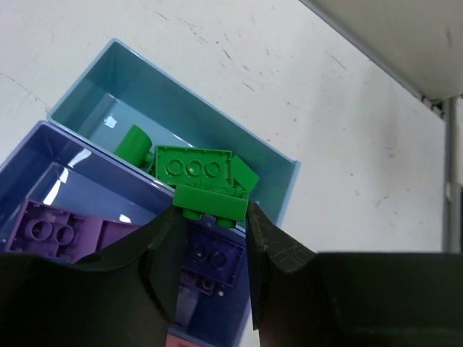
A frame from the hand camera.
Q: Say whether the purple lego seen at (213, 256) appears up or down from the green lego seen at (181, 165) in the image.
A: down
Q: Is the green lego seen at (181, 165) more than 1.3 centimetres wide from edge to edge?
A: yes
